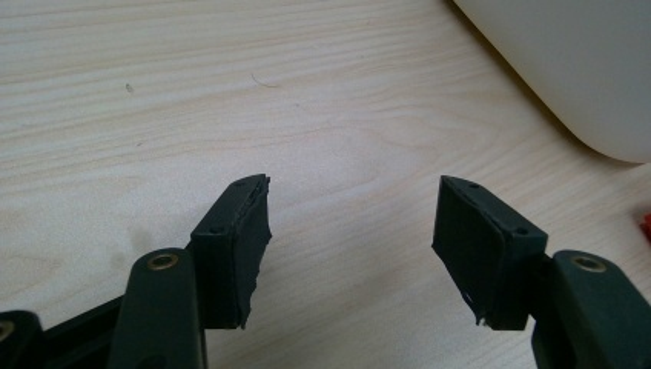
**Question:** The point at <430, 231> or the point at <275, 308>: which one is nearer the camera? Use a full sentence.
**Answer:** For the point at <430, 231> versus the point at <275, 308>, closer to the camera is the point at <275, 308>.

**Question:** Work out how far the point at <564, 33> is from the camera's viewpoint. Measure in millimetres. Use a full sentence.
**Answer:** The point at <564, 33> appears at a camera distance of 140 millimeters.

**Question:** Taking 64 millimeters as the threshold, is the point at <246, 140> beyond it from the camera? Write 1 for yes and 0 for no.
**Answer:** 1

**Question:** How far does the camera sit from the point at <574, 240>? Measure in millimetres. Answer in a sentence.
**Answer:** The distance between the camera and the point at <574, 240> comes out to 134 millimeters.

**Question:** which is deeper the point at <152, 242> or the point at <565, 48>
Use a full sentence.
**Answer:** Of the two, the point at <152, 242> and the point at <565, 48>, the farther is the point at <565, 48>.

